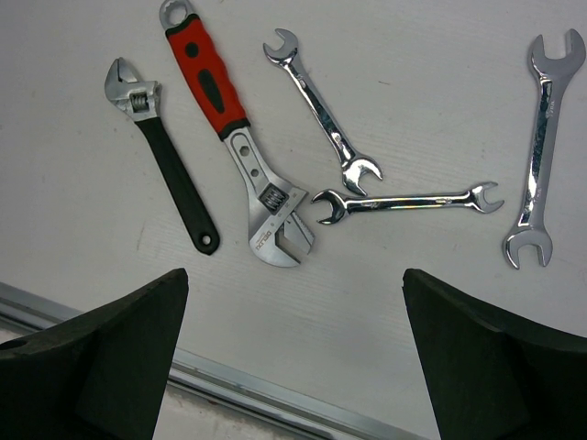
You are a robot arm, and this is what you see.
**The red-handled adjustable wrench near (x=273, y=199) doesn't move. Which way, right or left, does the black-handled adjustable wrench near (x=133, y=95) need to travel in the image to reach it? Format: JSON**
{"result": "right"}

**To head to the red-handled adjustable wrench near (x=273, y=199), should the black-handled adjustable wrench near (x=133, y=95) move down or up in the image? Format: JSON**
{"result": "down"}

